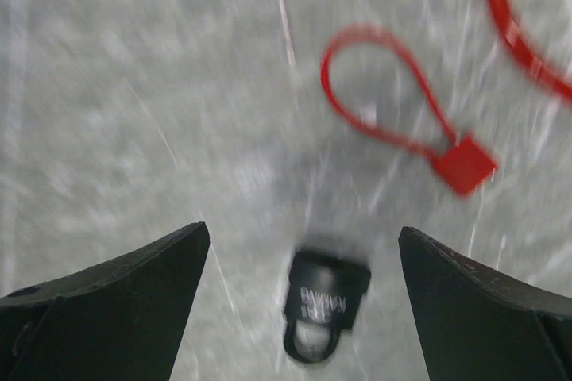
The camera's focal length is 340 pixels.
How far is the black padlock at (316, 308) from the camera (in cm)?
24.4
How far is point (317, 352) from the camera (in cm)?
26.4
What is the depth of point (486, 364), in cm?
7.3
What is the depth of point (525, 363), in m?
0.061
